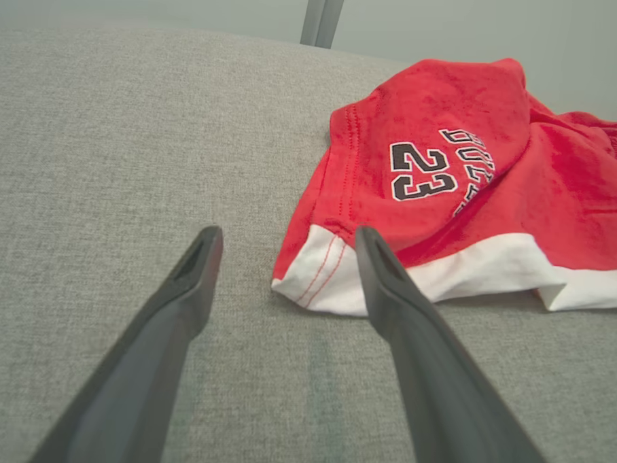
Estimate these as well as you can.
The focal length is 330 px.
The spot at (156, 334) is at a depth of 0.068 m.
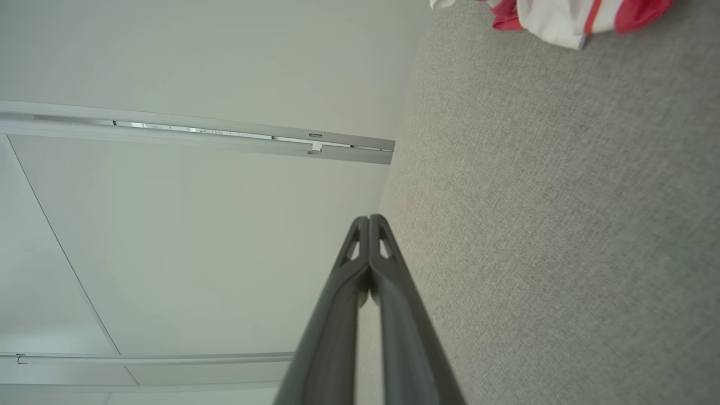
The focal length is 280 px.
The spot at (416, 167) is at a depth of 0.328 m.
